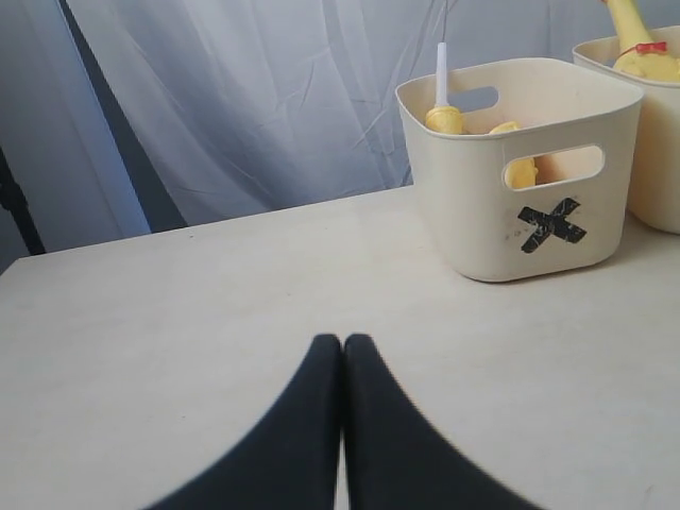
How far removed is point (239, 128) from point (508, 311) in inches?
22.31

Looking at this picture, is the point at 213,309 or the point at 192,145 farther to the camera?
the point at 192,145

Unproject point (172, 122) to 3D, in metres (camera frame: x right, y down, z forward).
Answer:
(-0.283, -0.184, 0.896)

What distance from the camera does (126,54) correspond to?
83.5 centimetres

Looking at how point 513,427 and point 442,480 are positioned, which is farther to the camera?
point 513,427

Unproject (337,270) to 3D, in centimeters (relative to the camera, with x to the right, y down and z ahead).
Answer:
(-0.2, 4.2, 54.8)

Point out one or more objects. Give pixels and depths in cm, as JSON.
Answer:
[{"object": "white tube", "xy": [442, 74], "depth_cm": 60.7}]

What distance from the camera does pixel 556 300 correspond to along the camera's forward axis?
44.3 cm

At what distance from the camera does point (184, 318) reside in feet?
1.710

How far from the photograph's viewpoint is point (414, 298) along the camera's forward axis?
1.577 feet

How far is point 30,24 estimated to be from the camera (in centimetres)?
90.2

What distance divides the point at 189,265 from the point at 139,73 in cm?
40.0

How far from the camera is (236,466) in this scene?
6.7 cm

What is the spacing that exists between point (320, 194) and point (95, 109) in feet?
1.503

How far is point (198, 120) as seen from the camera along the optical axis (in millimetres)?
874

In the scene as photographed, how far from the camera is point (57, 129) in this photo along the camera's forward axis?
1.008m

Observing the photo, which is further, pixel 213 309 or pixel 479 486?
pixel 213 309

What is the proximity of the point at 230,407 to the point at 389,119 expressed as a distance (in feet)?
1.748
